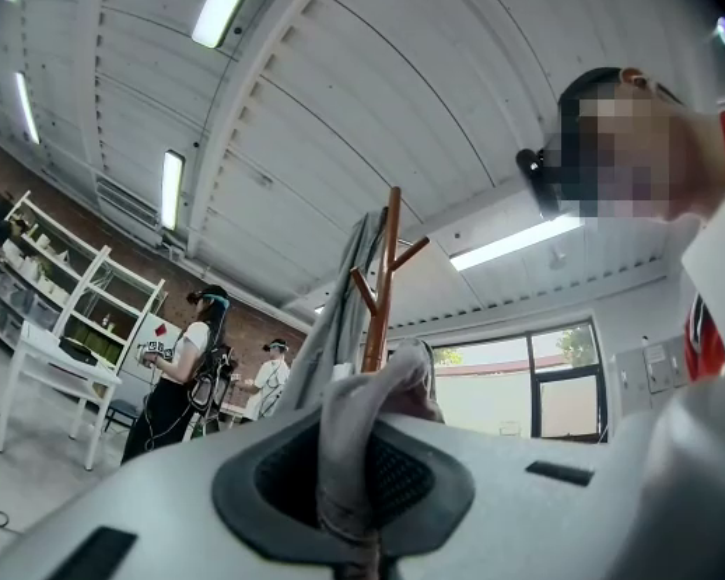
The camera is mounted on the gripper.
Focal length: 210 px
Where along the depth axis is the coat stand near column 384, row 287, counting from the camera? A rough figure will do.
0.4 meters

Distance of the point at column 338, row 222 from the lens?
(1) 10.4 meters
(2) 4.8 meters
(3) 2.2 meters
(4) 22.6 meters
(3) 2.2 meters

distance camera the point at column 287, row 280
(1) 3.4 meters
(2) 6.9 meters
(1) 3.4 meters

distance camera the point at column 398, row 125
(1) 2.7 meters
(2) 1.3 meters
(2) 1.3 meters

